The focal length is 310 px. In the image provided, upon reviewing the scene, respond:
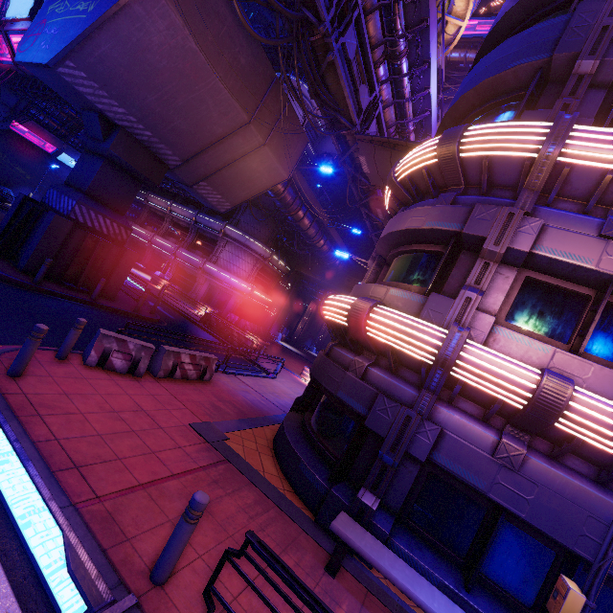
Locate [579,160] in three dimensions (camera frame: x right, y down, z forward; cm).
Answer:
(520, -278, 583)

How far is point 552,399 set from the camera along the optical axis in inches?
190

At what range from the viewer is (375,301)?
22.5ft

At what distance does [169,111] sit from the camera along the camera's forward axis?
44.2 feet

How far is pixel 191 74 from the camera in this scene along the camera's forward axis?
12.4 m

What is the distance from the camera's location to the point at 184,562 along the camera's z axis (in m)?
4.04

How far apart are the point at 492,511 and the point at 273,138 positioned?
17481 millimetres

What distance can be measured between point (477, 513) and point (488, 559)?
0.76 m

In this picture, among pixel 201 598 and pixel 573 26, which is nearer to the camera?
pixel 201 598

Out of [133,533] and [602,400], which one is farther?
[602,400]

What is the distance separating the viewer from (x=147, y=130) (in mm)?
14016

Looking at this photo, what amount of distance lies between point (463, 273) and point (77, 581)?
314 inches

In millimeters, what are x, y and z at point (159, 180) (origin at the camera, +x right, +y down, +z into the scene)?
(-7593, -6504, 15828)

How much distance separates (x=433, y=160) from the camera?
7766 mm

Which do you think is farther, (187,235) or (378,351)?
(187,235)

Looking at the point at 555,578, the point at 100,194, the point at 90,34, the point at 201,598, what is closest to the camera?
the point at 201,598

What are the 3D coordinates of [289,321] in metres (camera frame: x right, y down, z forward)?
(-2.45, 2.17, 44.84)

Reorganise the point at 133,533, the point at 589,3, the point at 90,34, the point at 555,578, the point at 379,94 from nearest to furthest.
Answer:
the point at 133,533 → the point at 555,578 → the point at 589,3 → the point at 90,34 → the point at 379,94

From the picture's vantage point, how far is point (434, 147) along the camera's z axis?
25.1 ft

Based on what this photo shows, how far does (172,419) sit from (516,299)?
8.45 meters

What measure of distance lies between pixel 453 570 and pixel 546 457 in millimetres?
2748

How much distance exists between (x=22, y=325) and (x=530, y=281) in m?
13.0

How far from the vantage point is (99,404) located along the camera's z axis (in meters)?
6.44
